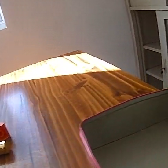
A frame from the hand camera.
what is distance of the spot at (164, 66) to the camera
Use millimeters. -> about 1305 mm
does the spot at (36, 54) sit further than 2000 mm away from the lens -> no
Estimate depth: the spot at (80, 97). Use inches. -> about 17.1 in
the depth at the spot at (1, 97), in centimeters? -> about 56.8 cm
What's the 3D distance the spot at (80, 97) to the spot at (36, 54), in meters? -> about 1.030 m
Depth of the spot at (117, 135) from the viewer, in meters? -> about 0.266 m
